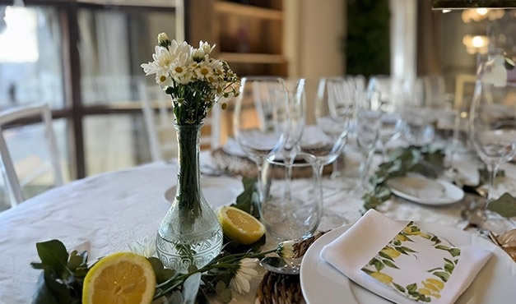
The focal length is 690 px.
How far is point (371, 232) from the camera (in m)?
0.76
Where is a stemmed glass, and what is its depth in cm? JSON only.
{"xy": [330, 127], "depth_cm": 107.8}
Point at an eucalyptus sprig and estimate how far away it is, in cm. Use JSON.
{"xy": [402, 168], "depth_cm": 107.1}
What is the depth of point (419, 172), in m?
1.09
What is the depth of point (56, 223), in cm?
88.8
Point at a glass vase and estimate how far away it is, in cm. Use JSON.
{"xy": [188, 213], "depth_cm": 75.6}
